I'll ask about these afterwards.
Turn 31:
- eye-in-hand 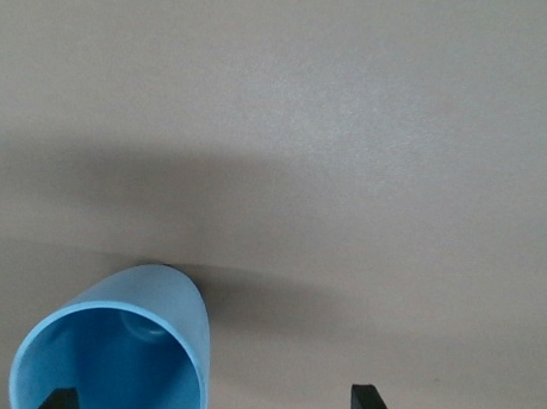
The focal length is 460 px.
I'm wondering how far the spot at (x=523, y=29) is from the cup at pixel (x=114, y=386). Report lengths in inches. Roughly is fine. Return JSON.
{"estimate_in": 11}
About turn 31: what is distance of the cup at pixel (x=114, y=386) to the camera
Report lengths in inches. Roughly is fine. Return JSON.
{"estimate_in": 9}
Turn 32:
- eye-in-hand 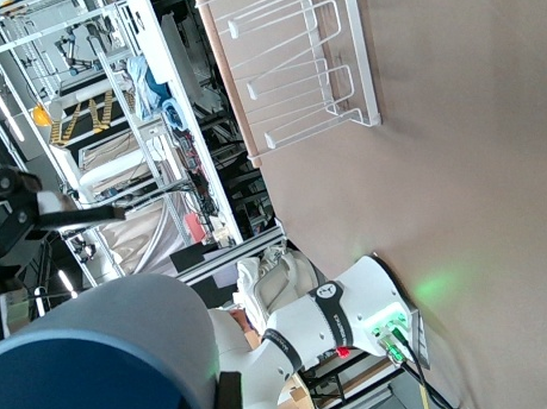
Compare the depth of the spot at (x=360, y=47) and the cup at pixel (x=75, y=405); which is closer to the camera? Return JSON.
{"estimate": "cup at pixel (x=75, y=405)"}
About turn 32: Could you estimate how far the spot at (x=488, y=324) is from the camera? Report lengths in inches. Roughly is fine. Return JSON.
{"estimate_in": 27}
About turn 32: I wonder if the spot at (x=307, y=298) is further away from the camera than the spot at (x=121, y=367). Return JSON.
{"estimate": true}
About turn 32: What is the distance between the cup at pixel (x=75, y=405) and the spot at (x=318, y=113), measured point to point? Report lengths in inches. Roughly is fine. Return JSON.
{"estimate_in": 30}
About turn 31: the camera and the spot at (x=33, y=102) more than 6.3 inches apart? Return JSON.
{"estimate": true}
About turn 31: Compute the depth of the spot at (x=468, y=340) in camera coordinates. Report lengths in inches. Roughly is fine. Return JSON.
{"estimate_in": 11}
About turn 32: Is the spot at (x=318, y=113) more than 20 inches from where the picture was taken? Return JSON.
{"estimate": true}
